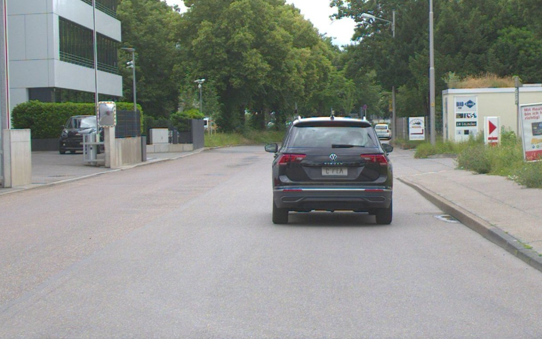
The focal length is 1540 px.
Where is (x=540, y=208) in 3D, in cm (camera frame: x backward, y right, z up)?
(-2372, 418, -60)

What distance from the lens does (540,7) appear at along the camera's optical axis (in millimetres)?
72774

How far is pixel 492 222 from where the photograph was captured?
21.4 m

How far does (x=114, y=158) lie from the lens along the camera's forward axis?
184ft

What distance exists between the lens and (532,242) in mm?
17995

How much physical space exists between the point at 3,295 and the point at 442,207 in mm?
15155

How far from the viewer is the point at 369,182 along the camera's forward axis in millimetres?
21934

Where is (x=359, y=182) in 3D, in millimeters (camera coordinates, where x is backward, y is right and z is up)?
(-21956, 1269, -188)

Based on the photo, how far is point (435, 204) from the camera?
28645 mm

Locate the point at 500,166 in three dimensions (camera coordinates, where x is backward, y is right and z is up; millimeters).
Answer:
(-38454, 5747, 75)

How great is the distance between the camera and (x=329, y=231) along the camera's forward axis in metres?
21.2

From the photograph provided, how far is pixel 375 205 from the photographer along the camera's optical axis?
22.0 meters

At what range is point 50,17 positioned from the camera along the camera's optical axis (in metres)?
75.3

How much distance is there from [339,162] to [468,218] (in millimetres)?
3507

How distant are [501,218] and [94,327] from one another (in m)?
11.8

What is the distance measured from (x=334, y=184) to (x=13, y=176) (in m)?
17.6
